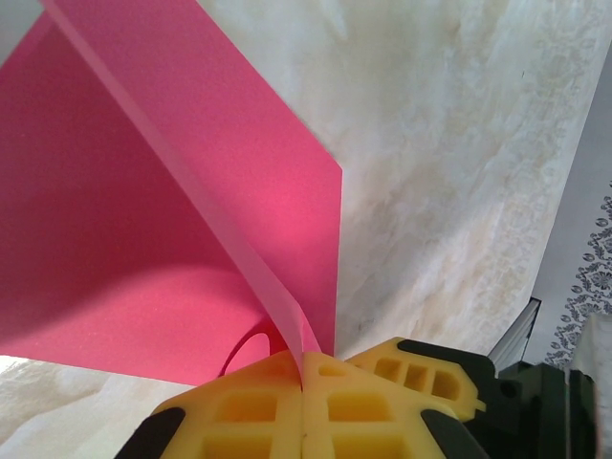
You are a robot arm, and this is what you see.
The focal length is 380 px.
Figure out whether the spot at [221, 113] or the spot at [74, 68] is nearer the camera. spot at [74, 68]
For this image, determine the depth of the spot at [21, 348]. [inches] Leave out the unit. 3.4
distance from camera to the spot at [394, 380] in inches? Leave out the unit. 5.4
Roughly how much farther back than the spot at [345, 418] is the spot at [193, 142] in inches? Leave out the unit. 1.1
